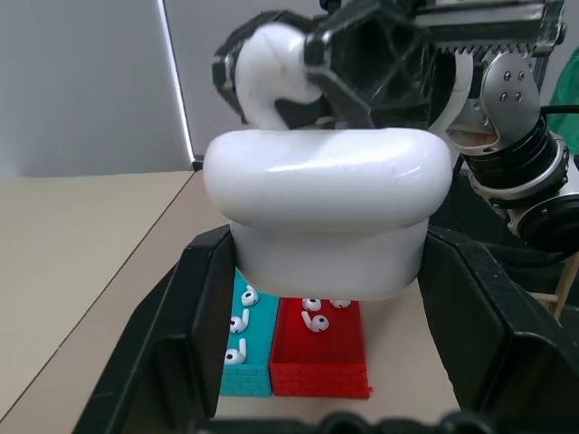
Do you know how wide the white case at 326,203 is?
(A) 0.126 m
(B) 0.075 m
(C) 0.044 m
C
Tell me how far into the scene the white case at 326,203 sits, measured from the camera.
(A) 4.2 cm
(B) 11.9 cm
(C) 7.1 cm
C
